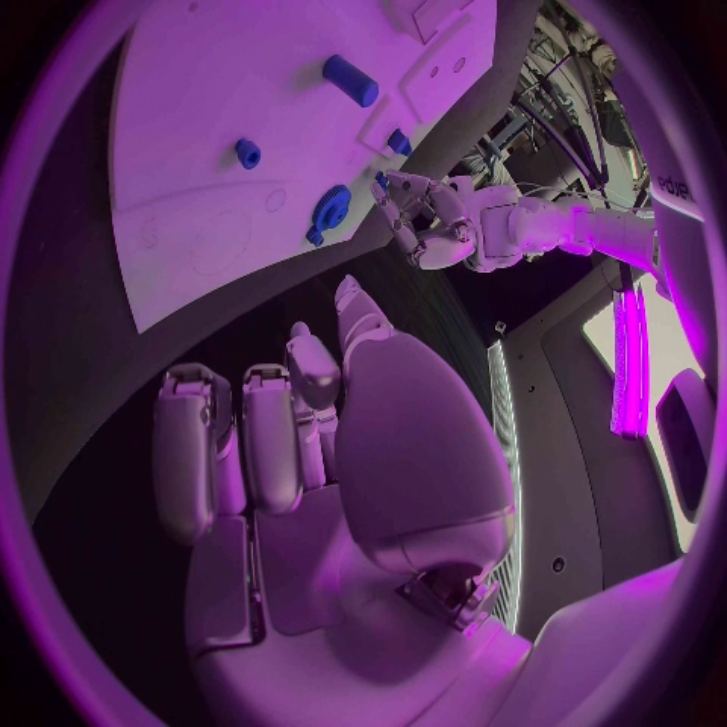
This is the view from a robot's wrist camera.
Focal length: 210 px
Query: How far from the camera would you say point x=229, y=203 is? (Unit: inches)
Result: Roughly 5.0 inches.
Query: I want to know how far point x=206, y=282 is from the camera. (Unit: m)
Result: Around 0.169 metres.
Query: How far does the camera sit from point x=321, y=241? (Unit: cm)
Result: I'd estimate 27.6 centimetres.
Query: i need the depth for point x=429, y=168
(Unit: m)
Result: Point x=429, y=168 sits about 0.405 metres away.
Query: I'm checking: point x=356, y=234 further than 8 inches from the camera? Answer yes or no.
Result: Yes.
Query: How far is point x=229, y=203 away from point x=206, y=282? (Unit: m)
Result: That's roughly 0.076 metres.
